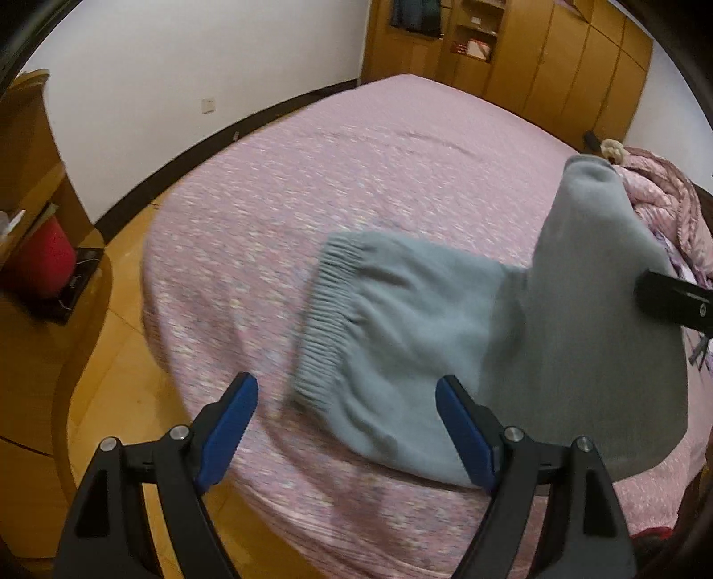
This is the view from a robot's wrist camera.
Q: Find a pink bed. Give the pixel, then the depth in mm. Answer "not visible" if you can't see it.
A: (311, 187), 255 mm
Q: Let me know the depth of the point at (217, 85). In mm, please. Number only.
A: 903
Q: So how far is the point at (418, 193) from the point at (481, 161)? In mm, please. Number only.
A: 179
